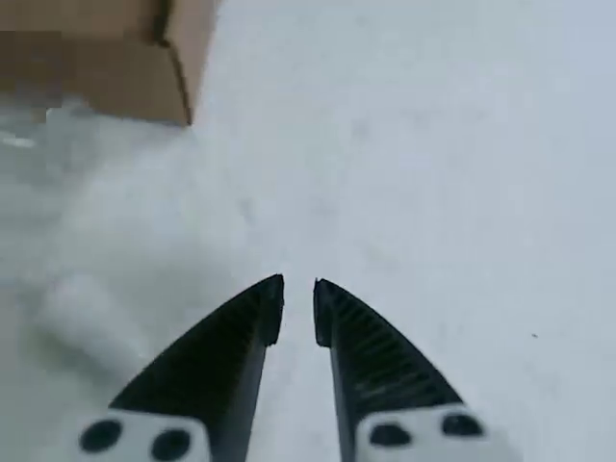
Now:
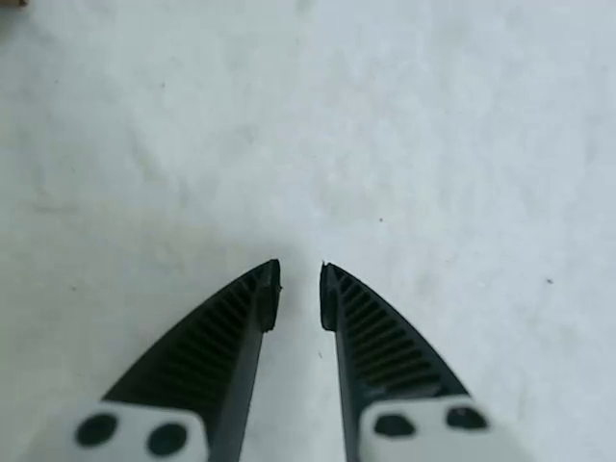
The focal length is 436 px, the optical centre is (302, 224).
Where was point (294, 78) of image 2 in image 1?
[339, 163]
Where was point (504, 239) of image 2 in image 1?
[488, 282]
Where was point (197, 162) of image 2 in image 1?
[272, 210]
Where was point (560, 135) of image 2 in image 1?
[521, 215]
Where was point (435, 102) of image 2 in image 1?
[434, 187]
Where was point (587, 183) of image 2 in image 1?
[543, 249]
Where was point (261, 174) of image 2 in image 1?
[315, 222]
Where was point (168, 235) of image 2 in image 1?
[248, 257]
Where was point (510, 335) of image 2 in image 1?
[499, 355]
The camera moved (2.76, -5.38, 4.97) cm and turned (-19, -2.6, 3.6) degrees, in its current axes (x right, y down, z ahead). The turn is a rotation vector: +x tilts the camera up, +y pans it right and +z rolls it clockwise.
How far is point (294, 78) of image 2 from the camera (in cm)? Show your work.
Match in image 1: (339, 163)
Lens distortion: small
Corrected for the turn = (339, 163) rotated by (19, 2.6, -3.6) degrees = (355, -2)
Shift in y = -2 - 78 = -80 px
Pixels from centre = -2 - 224 = -226 px
Depth = (focal length · move down - pixels from centre · move ahead) / shift = (436 · (-5.38) - (-226) · 4.97) / (-80) = (-2345.68 - (-1123.22)) / (-80) = -1222.46 / (-80) = 15.3 cm
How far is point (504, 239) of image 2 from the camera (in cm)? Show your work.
Match in image 1: (488, 282)
Lens distortion: small
Corrected for the turn = (488, 282) rotated by (19, 2.6, -3.6) degrees = (514, 123)
Shift in y = 123 - 239 = -116 px
Pixels from centre = 123 - 224 = -101 px
Depth = (focal length · move down - pixels from centre · move ahead) / shift = (436 · (-5.38) - (-101) · 4.97) / (-116) = (-2345.68 - (-501.97)) / (-116) = -1843.71 / (-116) = 15.9 cm
